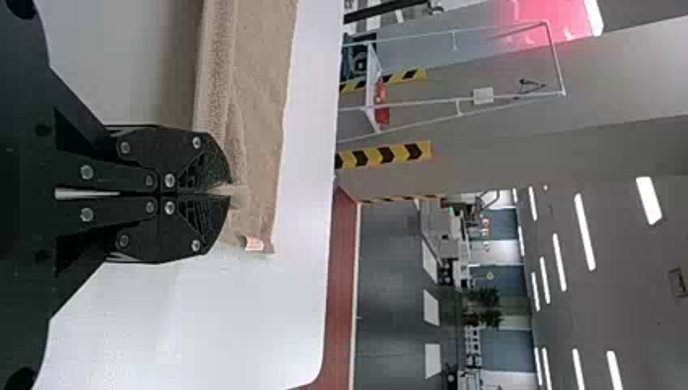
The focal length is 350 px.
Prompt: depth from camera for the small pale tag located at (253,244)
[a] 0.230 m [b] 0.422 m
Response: b

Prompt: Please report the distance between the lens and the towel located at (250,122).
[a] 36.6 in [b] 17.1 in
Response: b

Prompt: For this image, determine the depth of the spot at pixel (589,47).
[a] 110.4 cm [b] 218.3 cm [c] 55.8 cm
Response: b

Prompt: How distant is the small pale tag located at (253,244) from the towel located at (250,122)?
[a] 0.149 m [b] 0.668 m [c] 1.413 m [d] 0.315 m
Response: a

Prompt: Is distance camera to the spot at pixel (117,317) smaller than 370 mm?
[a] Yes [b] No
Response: a

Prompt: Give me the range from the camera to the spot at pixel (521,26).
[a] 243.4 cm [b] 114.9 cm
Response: a

